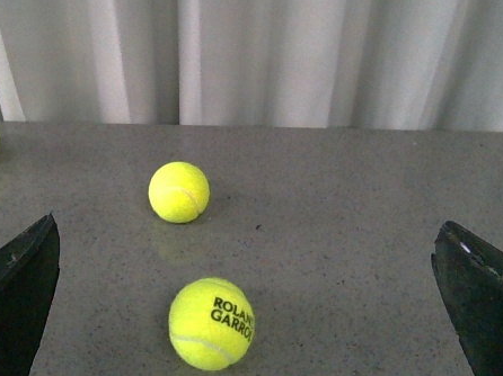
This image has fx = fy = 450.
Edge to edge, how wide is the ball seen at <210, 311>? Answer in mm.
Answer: 66 millimeters.
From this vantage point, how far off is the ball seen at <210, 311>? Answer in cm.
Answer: 33.6 centimeters.
